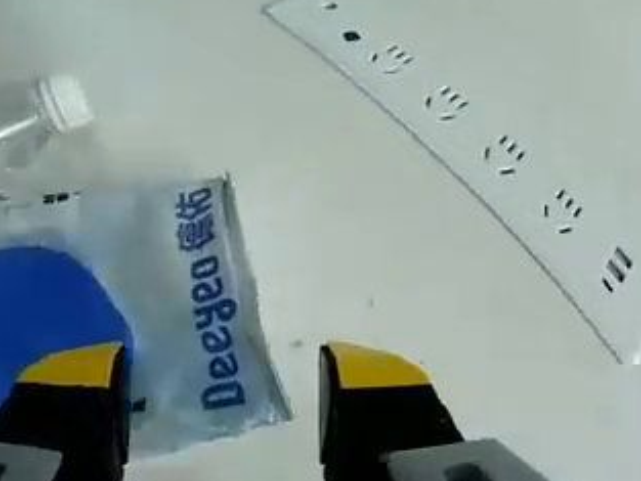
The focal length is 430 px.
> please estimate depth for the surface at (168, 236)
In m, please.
Approx. 0.164 metres.
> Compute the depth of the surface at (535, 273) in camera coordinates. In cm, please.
Approx. 17.9 centimetres.
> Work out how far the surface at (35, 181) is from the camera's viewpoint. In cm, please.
Approx. 18.5 centimetres.
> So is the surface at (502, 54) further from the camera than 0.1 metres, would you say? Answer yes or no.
Yes.
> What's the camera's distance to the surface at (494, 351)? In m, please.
Approx. 0.164 metres.
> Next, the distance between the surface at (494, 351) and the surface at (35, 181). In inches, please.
Approx. 9.1 inches.
